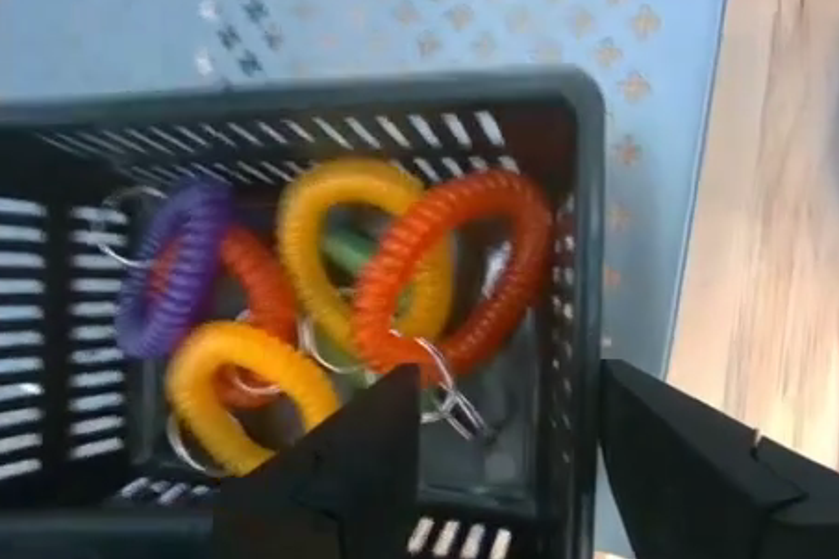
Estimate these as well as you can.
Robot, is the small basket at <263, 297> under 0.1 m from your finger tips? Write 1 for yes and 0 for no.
1

